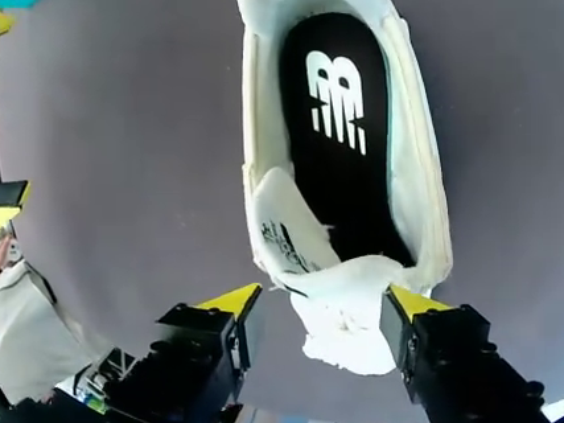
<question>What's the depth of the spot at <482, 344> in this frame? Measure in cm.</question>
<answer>6</answer>
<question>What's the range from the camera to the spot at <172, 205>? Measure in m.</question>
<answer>0.25</answer>
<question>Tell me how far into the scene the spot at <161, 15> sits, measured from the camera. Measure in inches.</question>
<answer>7</answer>
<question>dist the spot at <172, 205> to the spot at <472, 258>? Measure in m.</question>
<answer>0.27</answer>
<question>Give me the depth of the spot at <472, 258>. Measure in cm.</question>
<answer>19</answer>
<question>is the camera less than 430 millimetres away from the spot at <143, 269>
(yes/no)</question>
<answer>yes</answer>
